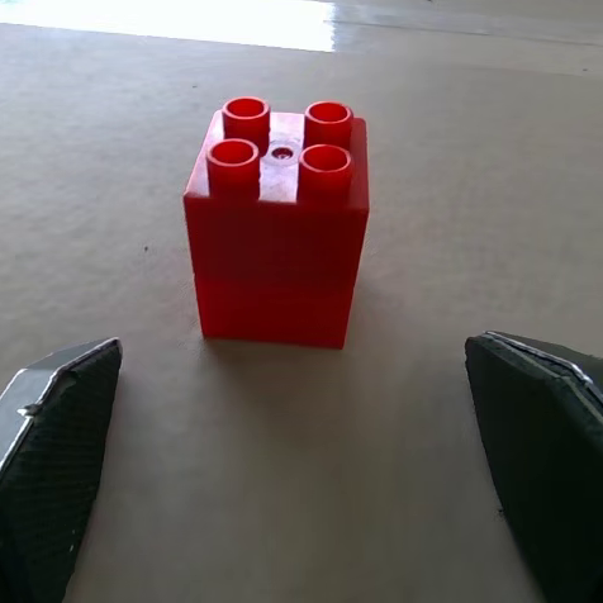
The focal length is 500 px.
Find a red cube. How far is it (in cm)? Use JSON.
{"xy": [280, 223], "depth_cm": 8.8}
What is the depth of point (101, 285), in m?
0.121
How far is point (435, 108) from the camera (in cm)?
17.2
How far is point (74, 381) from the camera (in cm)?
7.9
